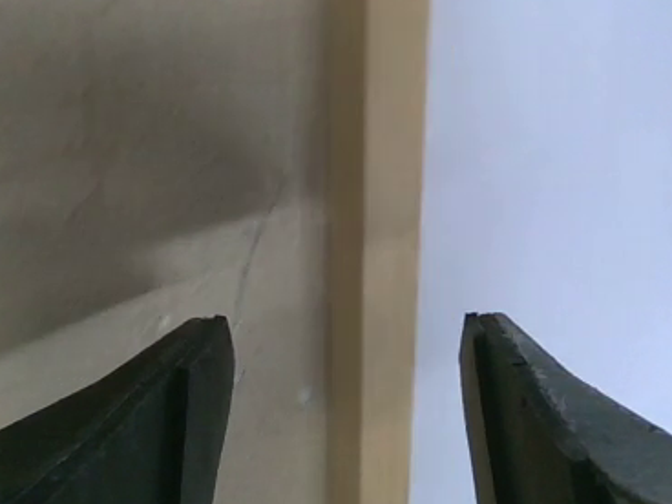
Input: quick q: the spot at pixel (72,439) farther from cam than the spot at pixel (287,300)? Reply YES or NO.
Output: NO.
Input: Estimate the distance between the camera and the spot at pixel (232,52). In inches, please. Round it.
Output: Depth: 6 inches.
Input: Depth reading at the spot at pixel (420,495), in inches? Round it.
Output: It's 9 inches away.
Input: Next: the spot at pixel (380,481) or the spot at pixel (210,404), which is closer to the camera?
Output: The closer one is the spot at pixel (210,404).
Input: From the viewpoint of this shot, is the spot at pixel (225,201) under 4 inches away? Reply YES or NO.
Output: NO.
